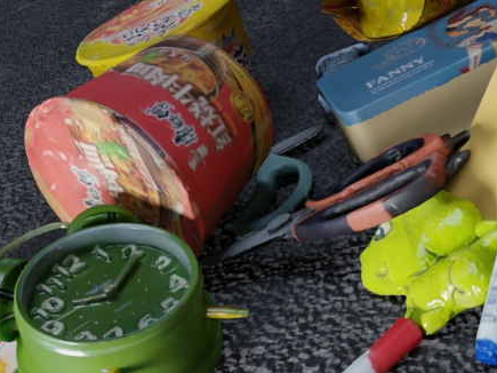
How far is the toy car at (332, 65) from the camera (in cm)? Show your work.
Edge pixels: (365, 42), (324, 112)
Real size parallel to the image plane ≈ 6.3 cm
Size in the image = √((365 - 324)² + (112 - 42)²) = 81 px
Focal length ≈ 1050 px
Distance from the camera = focal length · real size / size in the image = 1050 · 6.3 / 81 = 81.7 cm
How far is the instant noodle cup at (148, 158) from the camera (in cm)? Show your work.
Edge pixels: (23, 138), (274, 138)
Real size parallel to the image plane ≈ 16.2 cm
Size in the image = 274 - 23 = 251 px
Distance from the camera = focal length · real size / size in the image = 1050 · 16.2 / 251 = 67.8 cm
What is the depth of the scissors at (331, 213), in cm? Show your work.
Edge pixels: (230, 258), (445, 134)
Real size parallel to the image plane ≈ 15.0 cm
Size in the image = √((445 - 230)² + (258 - 134)²) = 248 px
Distance from the camera = focal length · real size / size in the image = 1050 · 15.0 / 248 = 63.5 cm
